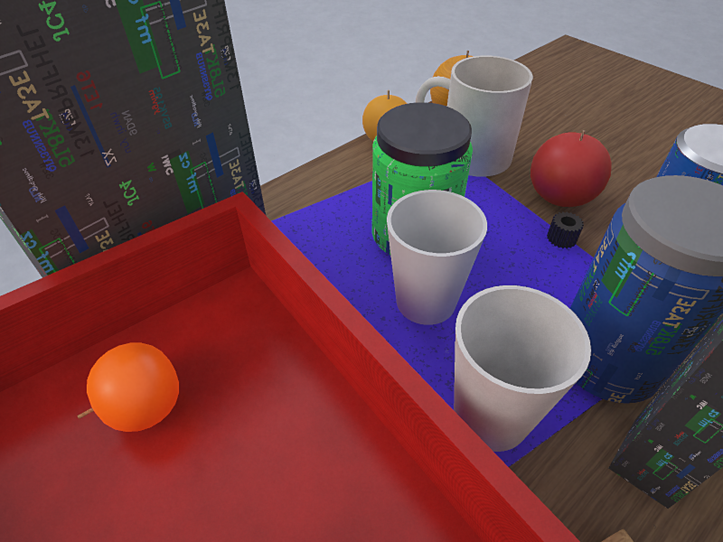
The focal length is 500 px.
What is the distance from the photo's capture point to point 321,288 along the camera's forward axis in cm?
35.3

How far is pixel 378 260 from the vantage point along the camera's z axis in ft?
1.56

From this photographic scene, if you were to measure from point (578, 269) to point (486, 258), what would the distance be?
0.08 metres

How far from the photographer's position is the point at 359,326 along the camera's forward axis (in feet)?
1.08

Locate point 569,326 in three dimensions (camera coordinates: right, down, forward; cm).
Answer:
(12.6, 3.4, 30.6)

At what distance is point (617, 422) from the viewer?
366 millimetres

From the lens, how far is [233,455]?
346mm

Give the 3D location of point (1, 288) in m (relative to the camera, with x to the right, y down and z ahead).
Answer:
(-1.034, 0.051, 1.448)

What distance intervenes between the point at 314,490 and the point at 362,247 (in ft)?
0.76

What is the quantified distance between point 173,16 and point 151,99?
0.06 m

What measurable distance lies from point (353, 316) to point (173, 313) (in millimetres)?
182

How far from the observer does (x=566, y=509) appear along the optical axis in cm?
32.6

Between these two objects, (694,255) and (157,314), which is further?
(157,314)

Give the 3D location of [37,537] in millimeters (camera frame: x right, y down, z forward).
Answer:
(-201, 165, 312)

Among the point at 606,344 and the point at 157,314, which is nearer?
the point at 606,344

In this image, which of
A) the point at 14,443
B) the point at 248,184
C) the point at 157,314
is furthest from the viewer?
the point at 248,184

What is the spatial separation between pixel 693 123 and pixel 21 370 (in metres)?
0.77

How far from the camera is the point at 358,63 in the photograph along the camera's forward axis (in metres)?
2.40

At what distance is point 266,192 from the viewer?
1.806 feet

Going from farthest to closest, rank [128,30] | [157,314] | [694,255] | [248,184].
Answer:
1. [248,184]
2. [157,314]
3. [128,30]
4. [694,255]

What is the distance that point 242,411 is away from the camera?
0.37 meters

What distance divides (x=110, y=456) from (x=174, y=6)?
0.31 m
